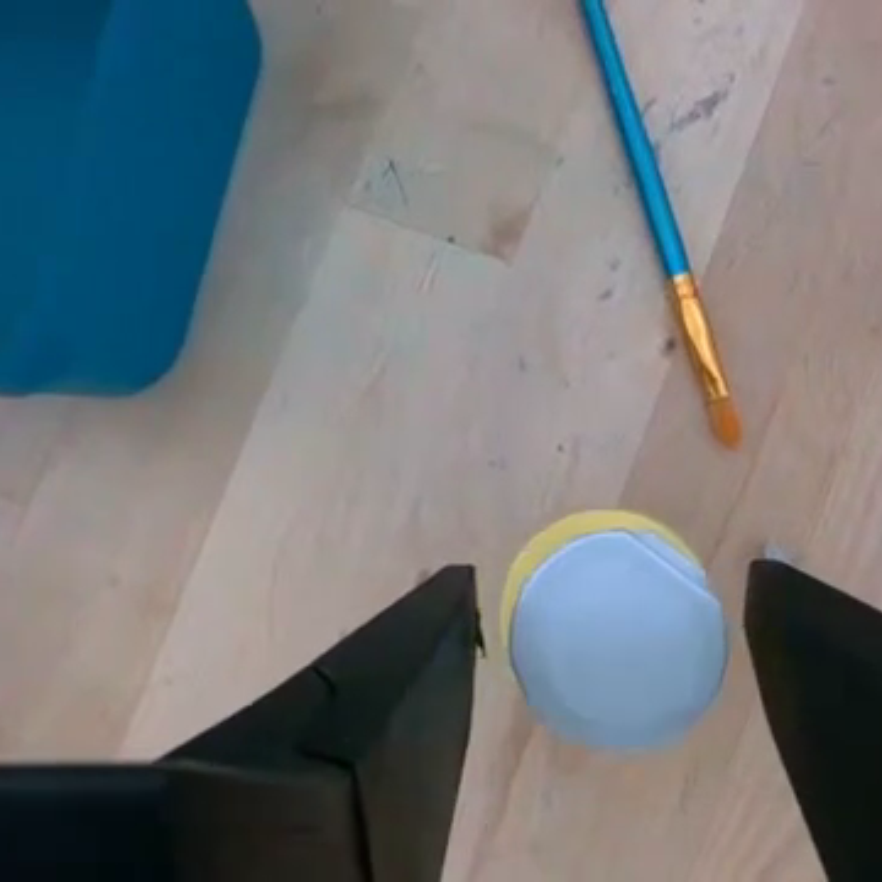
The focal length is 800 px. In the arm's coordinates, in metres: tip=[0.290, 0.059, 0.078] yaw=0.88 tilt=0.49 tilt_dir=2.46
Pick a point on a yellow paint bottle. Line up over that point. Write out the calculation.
Yellow paint bottle: at (606, 630)
Going straight down, the gripper lands at: (606, 587)
Error right in the picture: about -0.001 m
Error up in the picture: about -0.005 m
Picture right, in the arm's axes = (cos(yaw), sin(yaw)) = (cos(0.88), sin(0.88)) = (0.637, 0.771)
Picture up, in the arm's axes = (-sin(yaw), cos(yaw)) = (-0.771, 0.637)
Move = error right * picture right + error up * picture up = -0.001 * (0.637, 0.771) + (-0.005) * (-0.771, 0.637) = (0.003, -0.004) m
New position = tip + move = (0.290, 0.059) + (0.003, -0.004) = (0.293, 0.055) m
Length of the move = sqrt(0.003^2 + (-0.004)^2) = 0.005 m
Lined up before moving (within 0.02 m)? 0.005 < 0.02, so yes
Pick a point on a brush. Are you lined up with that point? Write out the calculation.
Brush: at (655, 209)
Going straight down, the gripper lands at: (606, 587)
Error right in the picture: about 0.020 m
Error up in the picture: about 0.089 m
Picture right, in the arm's axes = (cos(yaw), sin(yaw)) = (cos(0.88), sin(0.88)) = (0.637, 0.771)
Picture up, in the arm's axes = (-sin(yaw), cos(yaw)) = (-0.771, 0.637)
Move = error right * picture right + error up * picture up = 0.020 * (0.637, 0.771) + 0.089 * (-0.771, 0.637) = (-0.056, 0.072) m
New position = tip + move = (0.290, 0.059) + (-0.056, 0.072) = (0.234, 0.131) m
Length of the move = sqrt((-0.056)^2 + 0.072^2) = 0.091 m
Lined up (within 0.02 m)? 0.091 >= 0.02, so no
